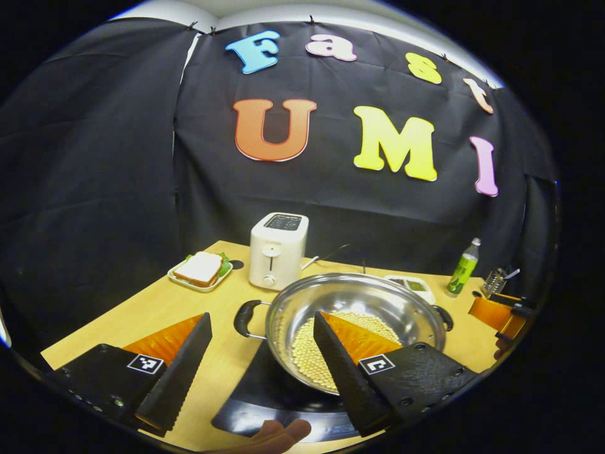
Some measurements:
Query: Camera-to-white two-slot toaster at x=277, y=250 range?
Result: Approximately 413 mm.
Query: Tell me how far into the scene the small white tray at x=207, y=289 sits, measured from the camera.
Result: The depth is 378 mm.
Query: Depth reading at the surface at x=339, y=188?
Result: About 710 mm from the camera.
